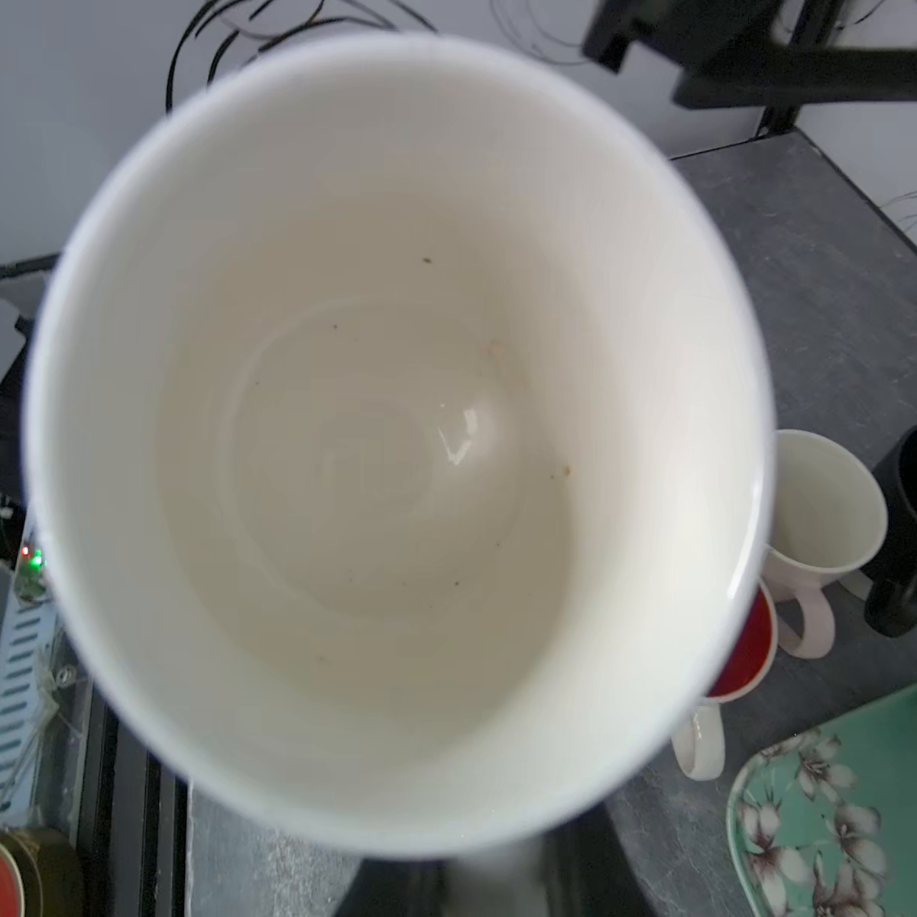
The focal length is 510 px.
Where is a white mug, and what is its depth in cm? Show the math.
Pixel: (830, 517)
Opposite edges: (813, 658), (836, 443)
Span in the image = sqrt((836 - 813)^2 + (658 - 443)^2) = 216 px
Real span ≈ 11.8 cm
Distance from the camera = focal length * real span / span in the image = 510 * 11.8 / 216 = 27.9 cm
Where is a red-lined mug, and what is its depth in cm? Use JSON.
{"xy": [698, 743], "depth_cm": 26.3}
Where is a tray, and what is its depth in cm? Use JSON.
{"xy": [870, 826], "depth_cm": 29.0}
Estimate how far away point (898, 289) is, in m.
0.489
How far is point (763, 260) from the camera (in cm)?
51.5
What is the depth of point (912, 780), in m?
0.299
